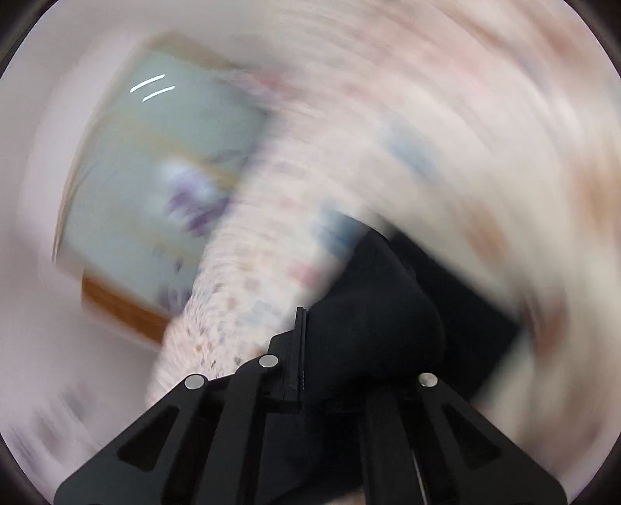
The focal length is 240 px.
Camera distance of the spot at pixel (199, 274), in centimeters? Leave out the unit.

121.1

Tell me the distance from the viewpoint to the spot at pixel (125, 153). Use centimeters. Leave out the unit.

157.6

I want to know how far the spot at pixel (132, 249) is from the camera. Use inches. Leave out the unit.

75.1

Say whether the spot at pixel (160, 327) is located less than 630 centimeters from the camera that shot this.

yes

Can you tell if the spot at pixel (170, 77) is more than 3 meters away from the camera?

no

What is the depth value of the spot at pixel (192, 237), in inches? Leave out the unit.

81.3

